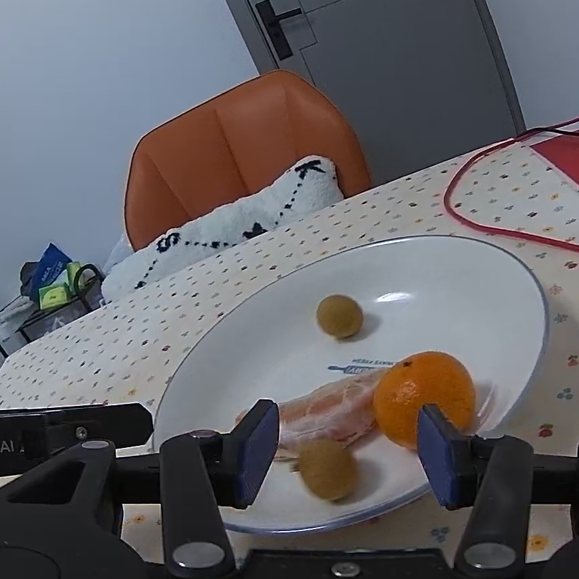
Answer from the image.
A straight line from the blurred round fruit at [329, 468] to the peeled segment at [333, 410] would be 3.2 cm long.
The blurred round fruit at [329, 468] measures 2.4 cm across.
The z-distance from the camera to the peeled segment at [333, 410] is 22.1 cm.
